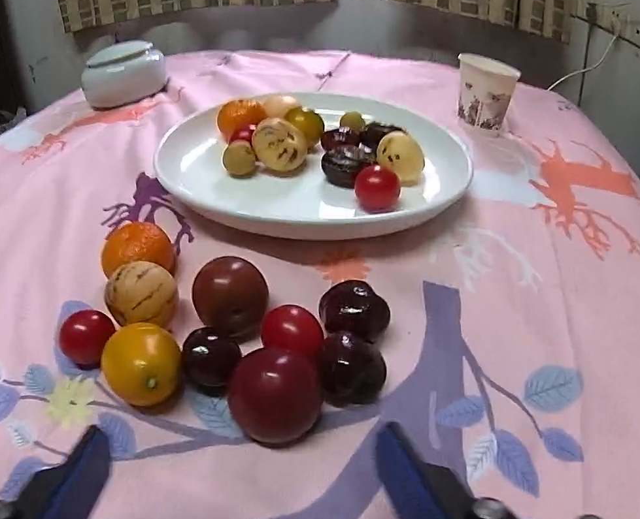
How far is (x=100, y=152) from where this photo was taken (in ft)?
1.287

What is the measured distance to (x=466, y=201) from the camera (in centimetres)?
30.8

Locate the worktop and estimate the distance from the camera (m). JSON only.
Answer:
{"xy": [576, 353], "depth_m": 0.198}

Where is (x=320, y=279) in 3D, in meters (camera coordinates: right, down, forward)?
(0.000, 0.012, 0.238)

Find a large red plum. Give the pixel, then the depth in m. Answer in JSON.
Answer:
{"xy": [274, 395], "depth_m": 0.145}

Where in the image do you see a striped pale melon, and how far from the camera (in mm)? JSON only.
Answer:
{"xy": [141, 294], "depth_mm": 179}

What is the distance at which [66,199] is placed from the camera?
318mm

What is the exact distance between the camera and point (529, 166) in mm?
362

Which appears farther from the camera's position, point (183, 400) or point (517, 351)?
point (517, 351)

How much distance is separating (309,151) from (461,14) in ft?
2.521

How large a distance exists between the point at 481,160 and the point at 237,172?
232 mm

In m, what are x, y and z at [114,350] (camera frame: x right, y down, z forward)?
(-0.089, 0.039, 0.157)

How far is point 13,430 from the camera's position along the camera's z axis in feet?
0.472

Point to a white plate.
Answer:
[308,209]

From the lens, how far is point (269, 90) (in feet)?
1.677

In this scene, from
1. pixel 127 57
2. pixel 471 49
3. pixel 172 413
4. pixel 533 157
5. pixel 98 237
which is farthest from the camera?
pixel 471 49

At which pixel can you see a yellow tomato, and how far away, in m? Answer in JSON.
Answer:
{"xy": [141, 363], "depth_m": 0.152}

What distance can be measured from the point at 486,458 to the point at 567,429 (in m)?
0.053

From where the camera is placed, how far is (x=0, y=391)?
0.161 meters

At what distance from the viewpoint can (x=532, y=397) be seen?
17.9 centimetres

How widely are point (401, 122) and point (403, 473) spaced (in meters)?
0.354
